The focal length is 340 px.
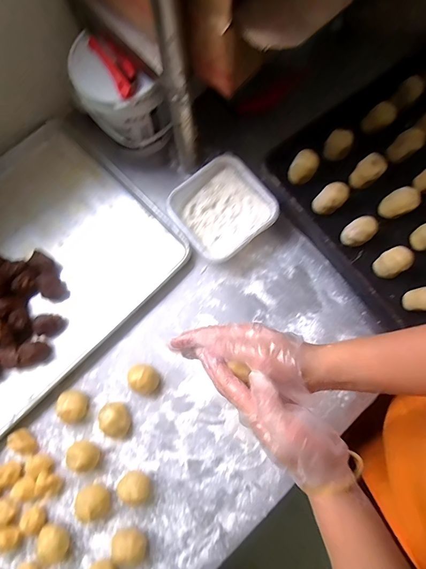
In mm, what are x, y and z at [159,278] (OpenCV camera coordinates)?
(-103, -12, 647)

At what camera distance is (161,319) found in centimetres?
61.0

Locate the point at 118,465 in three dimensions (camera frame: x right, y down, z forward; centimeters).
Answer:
(-15.5, 29.6, 55.2)

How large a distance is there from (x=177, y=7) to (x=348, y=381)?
44.0 centimetres

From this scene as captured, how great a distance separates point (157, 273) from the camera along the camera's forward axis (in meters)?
0.65

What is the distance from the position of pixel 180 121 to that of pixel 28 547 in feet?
2.30

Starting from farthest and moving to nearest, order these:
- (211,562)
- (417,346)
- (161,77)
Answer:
1. (211,562)
2. (161,77)
3. (417,346)

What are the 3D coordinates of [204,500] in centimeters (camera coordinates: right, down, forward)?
(-1.3, 34.1, 53.4)

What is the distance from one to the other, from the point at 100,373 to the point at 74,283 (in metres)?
0.18

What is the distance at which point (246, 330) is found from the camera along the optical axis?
15.09 inches

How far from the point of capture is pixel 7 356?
22.07 inches

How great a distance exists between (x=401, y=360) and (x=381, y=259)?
0.782ft

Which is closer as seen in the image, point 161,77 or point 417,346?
point 417,346

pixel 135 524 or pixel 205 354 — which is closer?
pixel 205 354

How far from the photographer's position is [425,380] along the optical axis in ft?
1.10

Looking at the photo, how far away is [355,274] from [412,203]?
14.6 cm

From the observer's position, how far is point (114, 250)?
65.8 centimetres

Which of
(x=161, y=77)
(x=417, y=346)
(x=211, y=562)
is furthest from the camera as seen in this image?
(x=211, y=562)

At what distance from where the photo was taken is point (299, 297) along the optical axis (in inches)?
24.17

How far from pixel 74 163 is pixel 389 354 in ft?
2.10

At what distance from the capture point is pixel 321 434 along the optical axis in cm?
32.2

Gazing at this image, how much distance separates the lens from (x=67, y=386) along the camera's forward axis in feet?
1.90

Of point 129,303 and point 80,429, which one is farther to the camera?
point 129,303
